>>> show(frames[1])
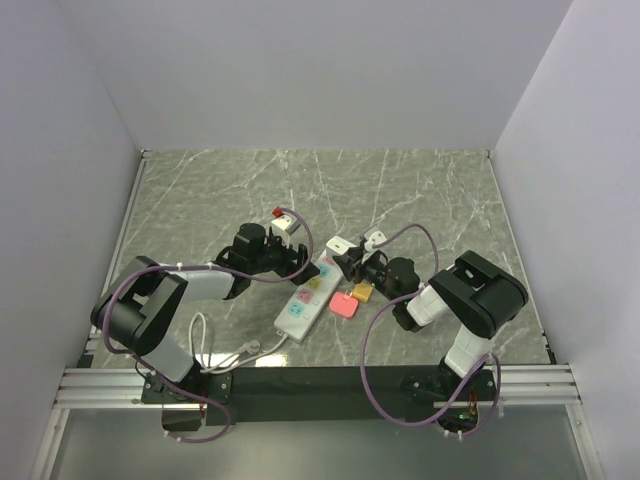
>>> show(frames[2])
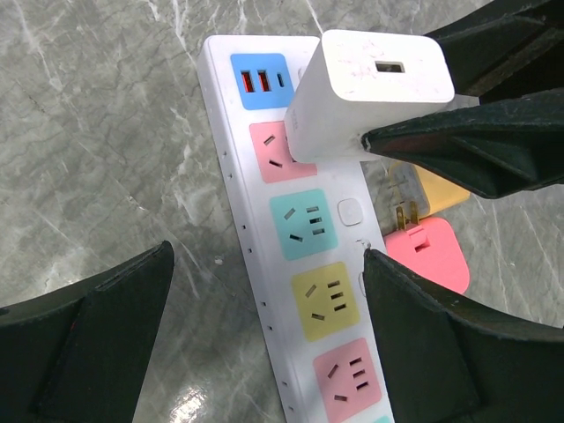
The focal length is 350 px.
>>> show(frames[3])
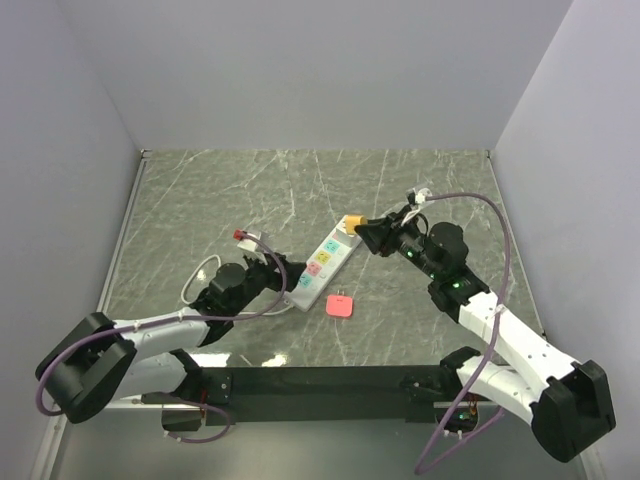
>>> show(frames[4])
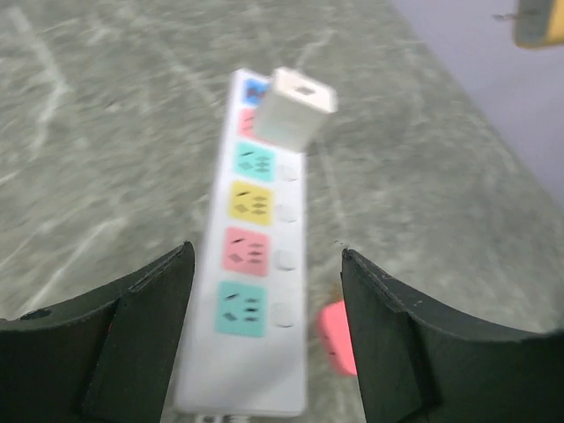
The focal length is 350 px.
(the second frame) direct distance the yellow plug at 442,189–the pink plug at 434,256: 1.8 inches
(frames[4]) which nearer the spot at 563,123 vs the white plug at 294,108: The white plug at 294,108
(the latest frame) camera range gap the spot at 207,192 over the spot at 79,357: 9.0 inches
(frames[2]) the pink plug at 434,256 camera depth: 9.2 inches
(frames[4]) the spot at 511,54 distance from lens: 22.9 inches
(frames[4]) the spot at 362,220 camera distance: 14.1 inches
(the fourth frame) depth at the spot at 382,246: 13.9 inches
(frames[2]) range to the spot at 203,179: 7.9 inches
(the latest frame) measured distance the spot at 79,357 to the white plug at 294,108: 9.5 inches
